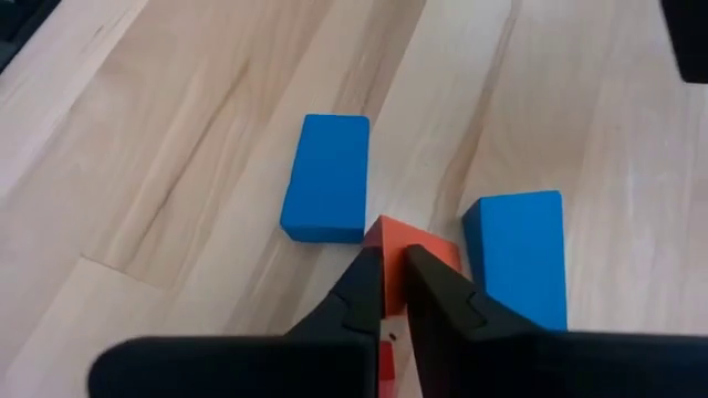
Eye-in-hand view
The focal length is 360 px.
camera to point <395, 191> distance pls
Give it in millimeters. Looks like 154 mm.
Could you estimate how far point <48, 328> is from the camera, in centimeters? 13.7 cm or so.
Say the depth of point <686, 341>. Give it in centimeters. It's roughly 3.6 cm from the lens.
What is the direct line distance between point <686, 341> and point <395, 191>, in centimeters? I'd say 12.0 cm.
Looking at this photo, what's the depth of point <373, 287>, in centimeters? 7.9 cm.
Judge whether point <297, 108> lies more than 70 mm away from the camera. Yes.
